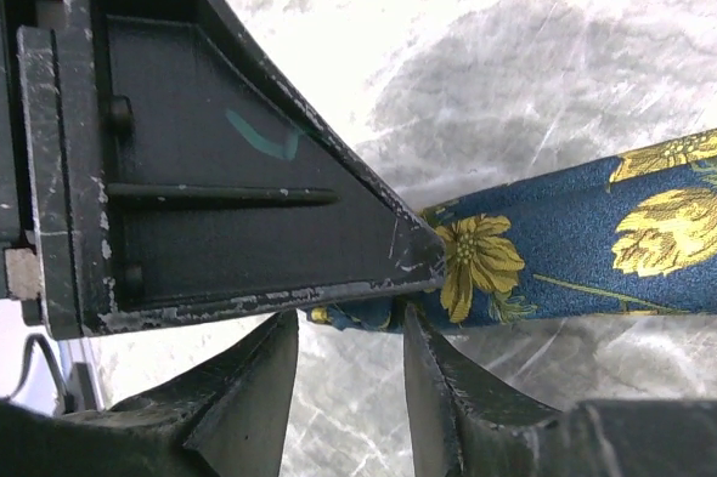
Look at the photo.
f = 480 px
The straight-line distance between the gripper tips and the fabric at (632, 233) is 8 centimeters.
